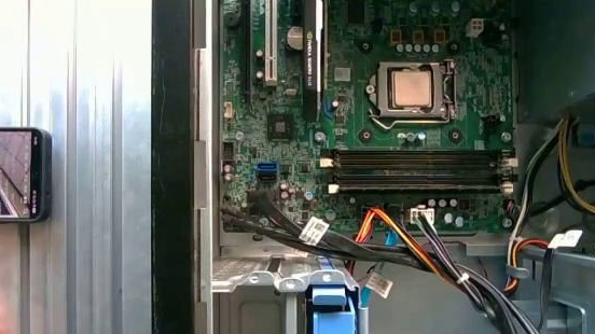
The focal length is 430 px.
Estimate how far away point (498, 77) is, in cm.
35.8
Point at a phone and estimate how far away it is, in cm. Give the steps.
Pixel: (5, 161)
Opposite edges: (6, 127), (6, 222)
Span in the image = 222 - 127 = 95 px
Physical span ~ 7.9 cm
Depth = focal length * physical span / span in the image = 430 * 7.9 / 95 = 35.8 cm
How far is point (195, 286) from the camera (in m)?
0.20
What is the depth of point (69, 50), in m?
0.37
